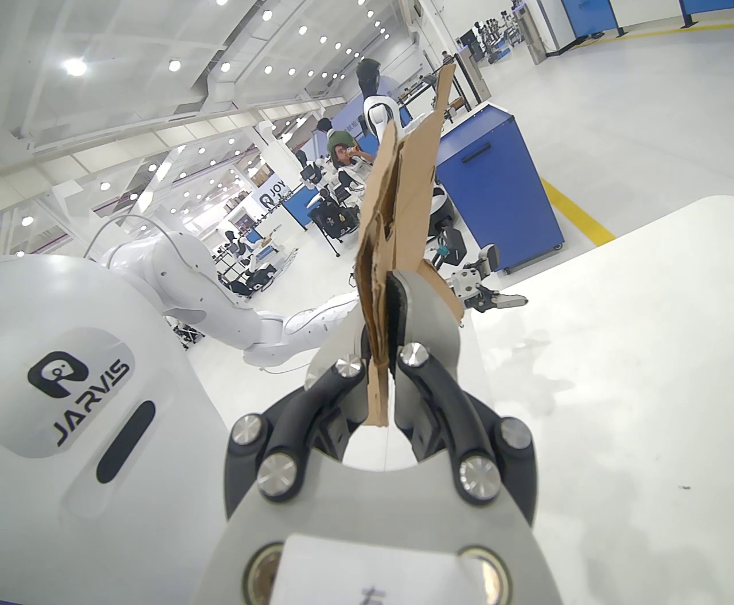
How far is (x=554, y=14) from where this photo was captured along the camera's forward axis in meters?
4.040

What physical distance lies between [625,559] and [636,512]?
0.056 meters

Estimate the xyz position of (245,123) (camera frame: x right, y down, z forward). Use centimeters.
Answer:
(-262.6, -346.9, 552.3)

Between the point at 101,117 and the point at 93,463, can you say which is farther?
the point at 101,117

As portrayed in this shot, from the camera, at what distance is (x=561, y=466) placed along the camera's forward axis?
0.389 metres

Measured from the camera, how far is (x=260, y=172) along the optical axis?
5.873 meters

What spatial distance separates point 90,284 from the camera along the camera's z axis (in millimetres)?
235

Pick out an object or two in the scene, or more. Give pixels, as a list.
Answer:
- carton (401, 189)

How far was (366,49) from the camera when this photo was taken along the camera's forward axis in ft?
18.199

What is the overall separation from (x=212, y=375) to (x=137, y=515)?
358.7cm

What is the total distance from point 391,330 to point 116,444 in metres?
0.255

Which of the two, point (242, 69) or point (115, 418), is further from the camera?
point (242, 69)

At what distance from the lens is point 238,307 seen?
48.1 centimetres

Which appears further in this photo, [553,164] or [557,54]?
[557,54]

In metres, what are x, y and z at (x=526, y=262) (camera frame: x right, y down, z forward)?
(1.020, -0.190, 1.807)

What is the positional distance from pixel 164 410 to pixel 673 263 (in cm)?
82.6

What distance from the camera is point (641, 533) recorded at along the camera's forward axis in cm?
28.8

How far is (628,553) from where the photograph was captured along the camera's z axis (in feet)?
0.927
